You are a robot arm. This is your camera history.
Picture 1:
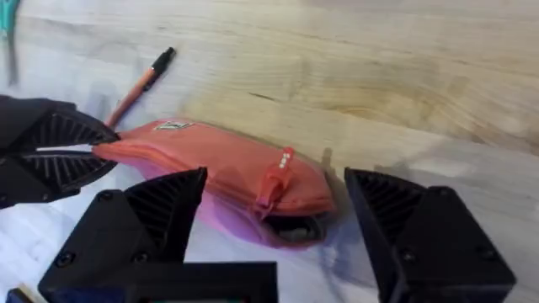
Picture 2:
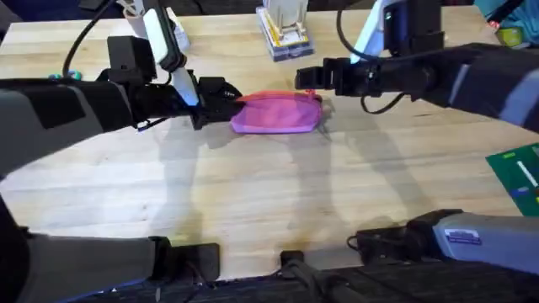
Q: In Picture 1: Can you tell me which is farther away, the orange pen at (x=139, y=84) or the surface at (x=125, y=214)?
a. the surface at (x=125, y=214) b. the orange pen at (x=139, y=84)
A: b.
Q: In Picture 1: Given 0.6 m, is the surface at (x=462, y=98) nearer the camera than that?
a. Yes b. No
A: a.
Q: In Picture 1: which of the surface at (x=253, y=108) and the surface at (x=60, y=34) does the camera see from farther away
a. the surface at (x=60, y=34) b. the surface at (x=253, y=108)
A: a.
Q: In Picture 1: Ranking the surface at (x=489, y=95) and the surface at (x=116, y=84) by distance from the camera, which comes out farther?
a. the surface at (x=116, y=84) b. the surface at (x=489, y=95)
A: a.
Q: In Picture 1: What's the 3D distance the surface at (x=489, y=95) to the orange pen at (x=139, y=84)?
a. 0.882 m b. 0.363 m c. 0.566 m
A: b.
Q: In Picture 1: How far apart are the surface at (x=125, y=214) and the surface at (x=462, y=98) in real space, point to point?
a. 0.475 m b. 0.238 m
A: b.
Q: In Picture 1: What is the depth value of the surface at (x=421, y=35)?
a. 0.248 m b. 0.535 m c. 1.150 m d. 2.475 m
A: a.
